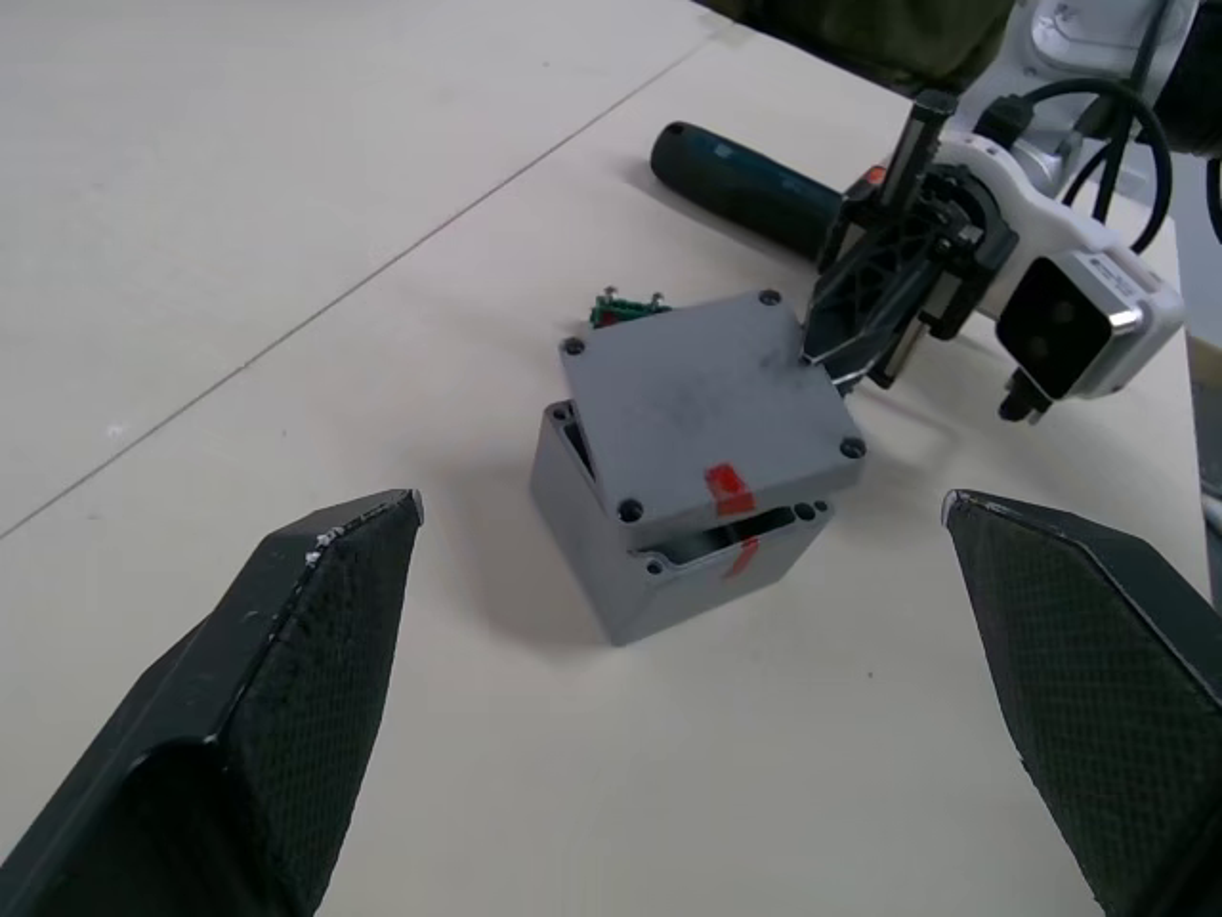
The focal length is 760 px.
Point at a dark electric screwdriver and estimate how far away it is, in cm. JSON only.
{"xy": [722, 176], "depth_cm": 41.6}
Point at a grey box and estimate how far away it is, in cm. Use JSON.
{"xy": [652, 587], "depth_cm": 21.8}
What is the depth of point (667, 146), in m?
0.42
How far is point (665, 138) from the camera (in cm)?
42.3
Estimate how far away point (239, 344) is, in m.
0.29
